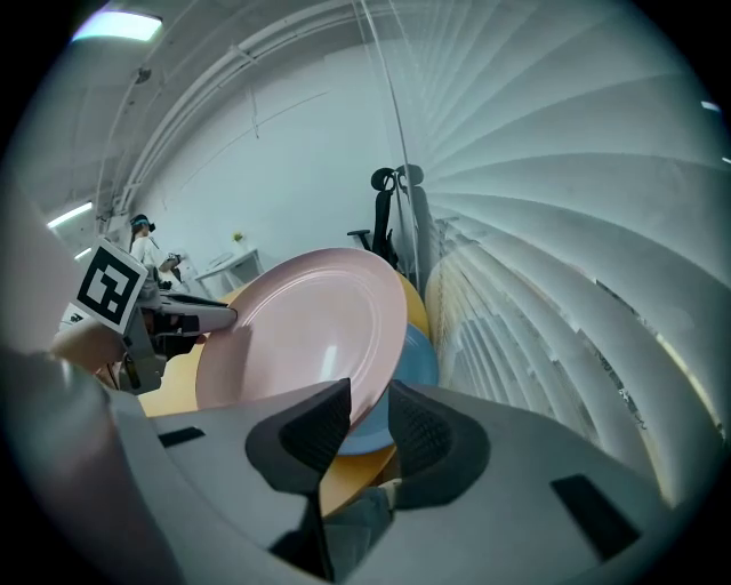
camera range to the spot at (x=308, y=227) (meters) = 1.847
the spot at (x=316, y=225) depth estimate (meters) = 1.822
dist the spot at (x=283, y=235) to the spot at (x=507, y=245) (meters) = 2.241
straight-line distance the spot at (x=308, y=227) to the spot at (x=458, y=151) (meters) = 1.959
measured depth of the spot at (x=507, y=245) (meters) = 0.112
